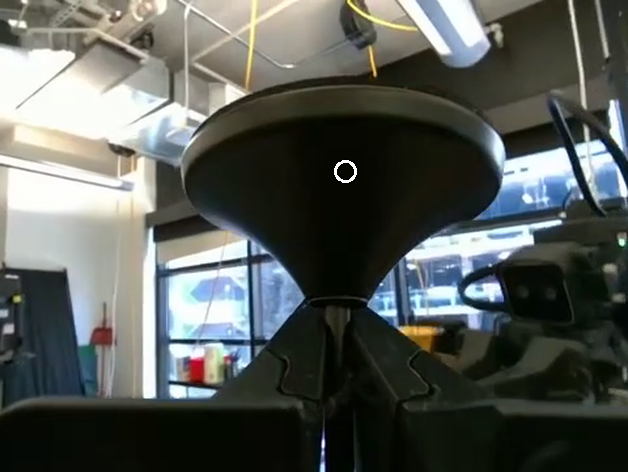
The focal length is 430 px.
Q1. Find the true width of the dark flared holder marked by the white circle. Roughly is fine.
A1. Best guess: 5 centimeters.

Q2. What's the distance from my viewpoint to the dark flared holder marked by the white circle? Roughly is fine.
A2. 9 centimeters from the camera.

